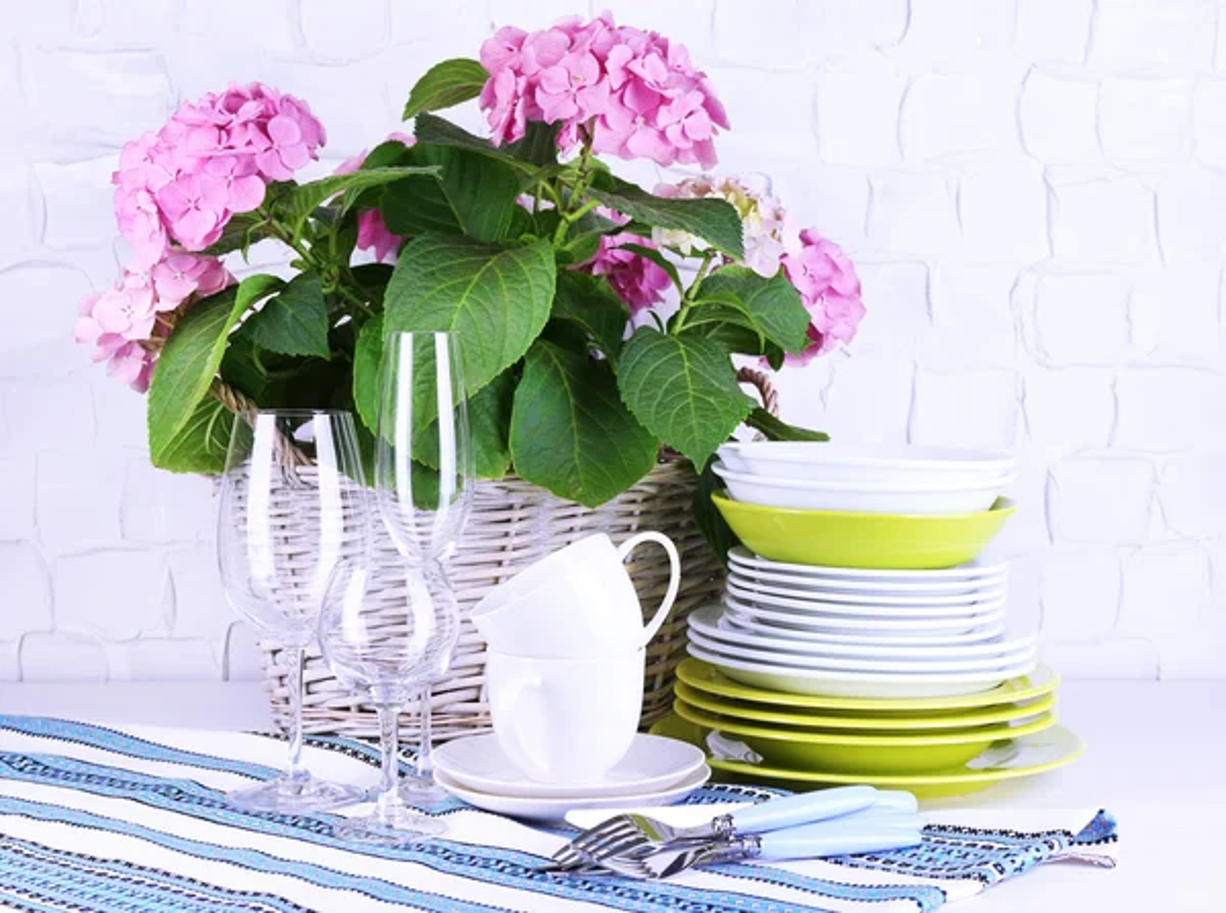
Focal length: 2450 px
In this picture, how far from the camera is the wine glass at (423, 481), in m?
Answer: 1.27 m
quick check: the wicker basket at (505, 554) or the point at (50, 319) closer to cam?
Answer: The wicker basket at (505, 554)
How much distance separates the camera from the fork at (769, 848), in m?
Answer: 1.17 m
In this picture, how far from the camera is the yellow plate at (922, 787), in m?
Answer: 1.31 m
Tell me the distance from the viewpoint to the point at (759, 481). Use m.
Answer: 1.32 m
